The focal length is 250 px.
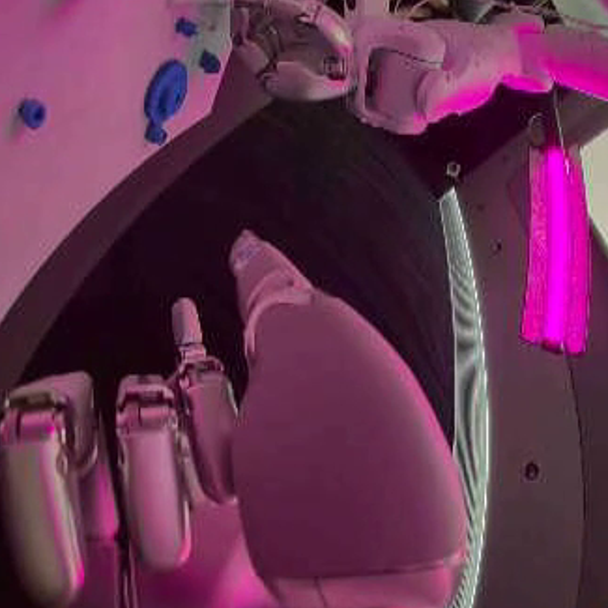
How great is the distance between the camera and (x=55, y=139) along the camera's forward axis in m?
0.113

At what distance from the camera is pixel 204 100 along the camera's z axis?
1.065 feet

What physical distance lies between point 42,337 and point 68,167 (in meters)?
0.188

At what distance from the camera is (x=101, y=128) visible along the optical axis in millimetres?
160

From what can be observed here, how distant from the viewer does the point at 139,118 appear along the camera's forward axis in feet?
0.683

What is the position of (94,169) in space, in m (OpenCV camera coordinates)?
(-0.195, -0.116, 0.180)

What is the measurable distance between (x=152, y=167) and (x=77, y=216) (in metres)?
0.147

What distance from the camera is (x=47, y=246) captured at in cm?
15.6

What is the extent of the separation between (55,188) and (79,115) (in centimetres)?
5.4

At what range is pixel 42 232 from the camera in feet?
0.465

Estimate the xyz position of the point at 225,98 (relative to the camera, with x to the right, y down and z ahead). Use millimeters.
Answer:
(-129, -310, 402)

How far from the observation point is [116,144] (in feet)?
0.640

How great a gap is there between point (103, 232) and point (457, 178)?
10.072ft

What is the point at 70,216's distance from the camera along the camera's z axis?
17.4 cm

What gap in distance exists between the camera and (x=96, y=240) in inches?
9.89

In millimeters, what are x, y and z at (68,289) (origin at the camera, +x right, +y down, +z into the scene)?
(-294, -28, 229)
